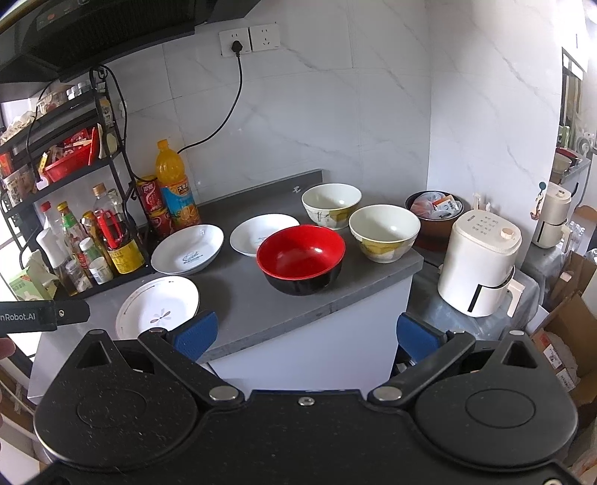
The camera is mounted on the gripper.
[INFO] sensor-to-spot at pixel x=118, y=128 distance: 58 cm
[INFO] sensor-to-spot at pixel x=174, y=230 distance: 75 cm
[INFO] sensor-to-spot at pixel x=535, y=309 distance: 73 cm
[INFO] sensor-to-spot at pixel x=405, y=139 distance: 101 cm
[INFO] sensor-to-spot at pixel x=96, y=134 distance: 45 cm
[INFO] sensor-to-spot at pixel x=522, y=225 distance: 77 cm
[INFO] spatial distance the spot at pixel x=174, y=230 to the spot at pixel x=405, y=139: 91 cm
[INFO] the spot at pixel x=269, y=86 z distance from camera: 72 cm
